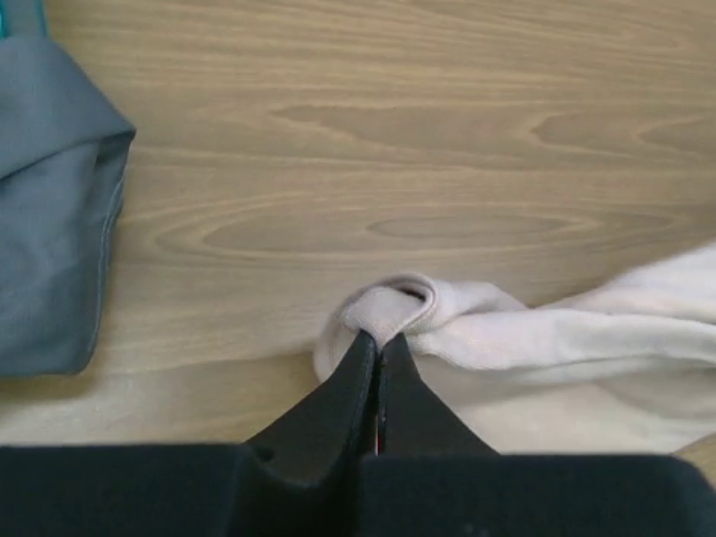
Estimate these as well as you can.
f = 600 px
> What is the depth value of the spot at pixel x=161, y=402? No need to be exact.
12 inches
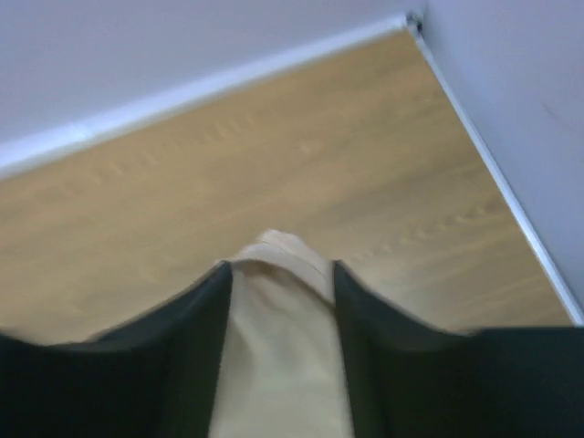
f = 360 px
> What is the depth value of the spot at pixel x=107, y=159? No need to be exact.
20 inches
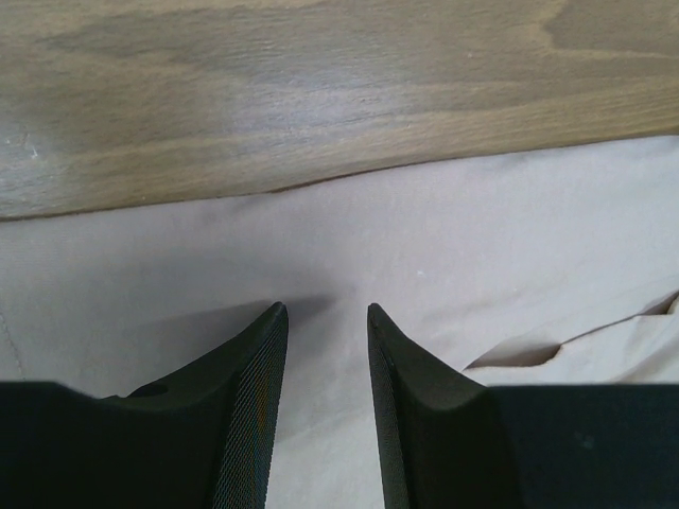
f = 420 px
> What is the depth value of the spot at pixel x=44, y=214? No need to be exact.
5 inches
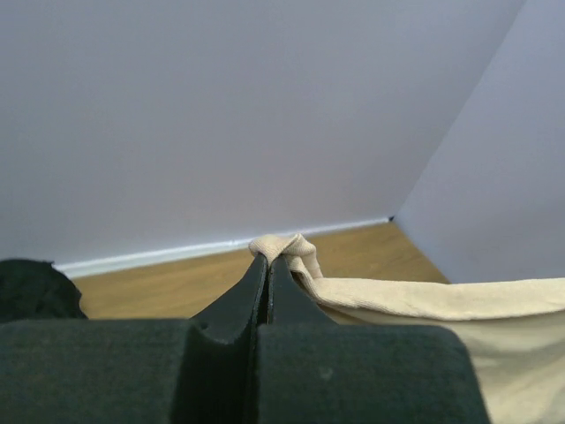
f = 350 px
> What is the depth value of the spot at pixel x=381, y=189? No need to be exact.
38 inches
